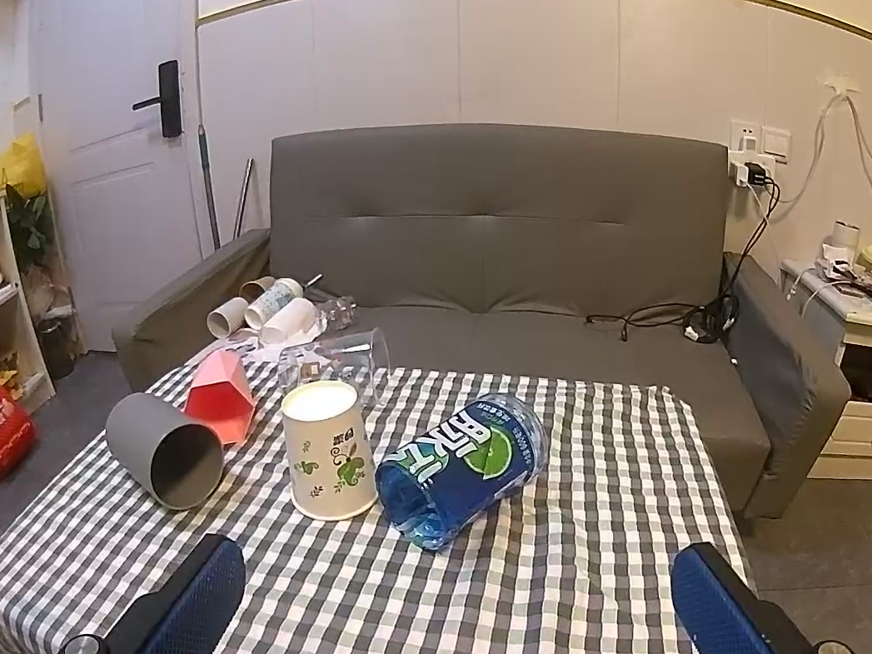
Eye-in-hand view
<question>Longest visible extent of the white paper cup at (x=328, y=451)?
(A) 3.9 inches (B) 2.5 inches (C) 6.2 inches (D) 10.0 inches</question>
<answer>(A) 3.9 inches</answer>
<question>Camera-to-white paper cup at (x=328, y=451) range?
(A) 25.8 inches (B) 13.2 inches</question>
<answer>(B) 13.2 inches</answer>
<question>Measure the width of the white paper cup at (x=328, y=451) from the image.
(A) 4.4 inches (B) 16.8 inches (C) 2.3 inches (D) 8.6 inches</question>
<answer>(C) 2.3 inches</answer>
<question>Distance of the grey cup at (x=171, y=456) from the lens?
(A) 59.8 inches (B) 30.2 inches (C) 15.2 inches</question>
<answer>(C) 15.2 inches</answer>
